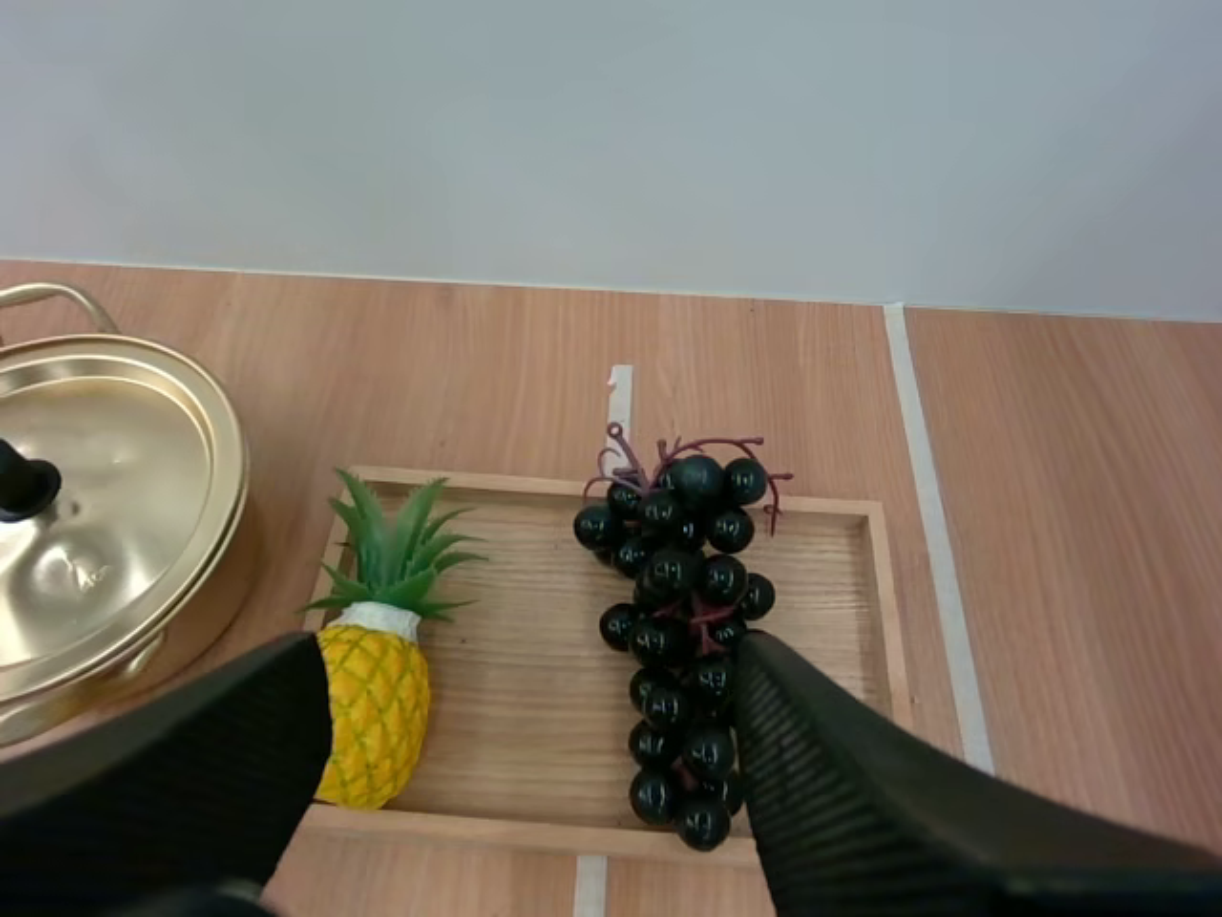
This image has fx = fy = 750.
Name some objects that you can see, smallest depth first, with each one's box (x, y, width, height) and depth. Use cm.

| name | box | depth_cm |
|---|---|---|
| yellow toy pineapple | [309, 470, 176, 340] | 27.4 |
| gold metal pot | [0, 283, 258, 462] | 28.8 |
| black grape bunch | [573, 422, 219, 430] | 30.6 |
| wooden tray | [304, 468, 607, 396] | 31.7 |

